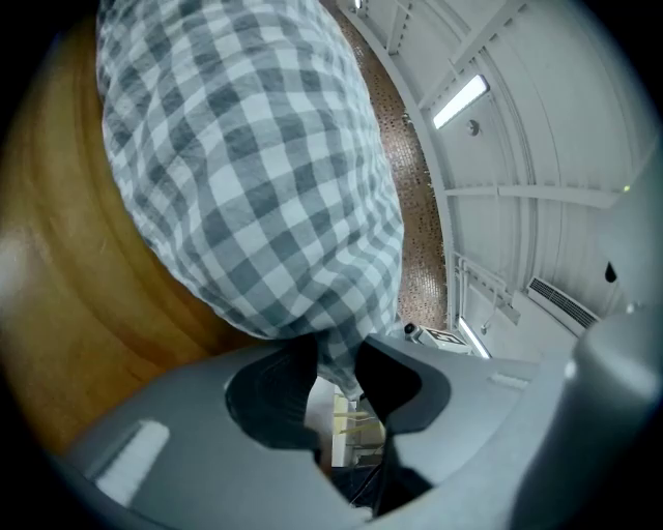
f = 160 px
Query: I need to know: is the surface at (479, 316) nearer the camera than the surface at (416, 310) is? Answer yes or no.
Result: Yes.
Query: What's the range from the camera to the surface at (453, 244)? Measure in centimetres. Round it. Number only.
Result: 321
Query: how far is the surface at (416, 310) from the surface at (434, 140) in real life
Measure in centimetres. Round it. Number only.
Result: 413
